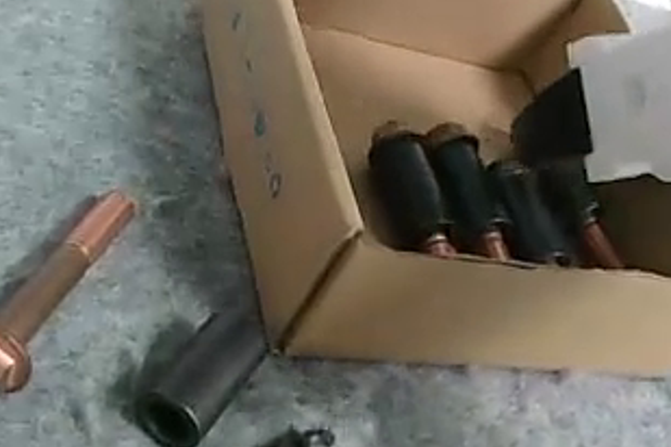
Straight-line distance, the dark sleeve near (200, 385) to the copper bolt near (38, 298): 4.3 centimetres.
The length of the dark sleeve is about 4.1 centimetres.
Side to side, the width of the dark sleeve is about 1.9 centimetres.
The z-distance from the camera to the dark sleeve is 23.0 centimetres.
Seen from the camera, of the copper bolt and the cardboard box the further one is the cardboard box.
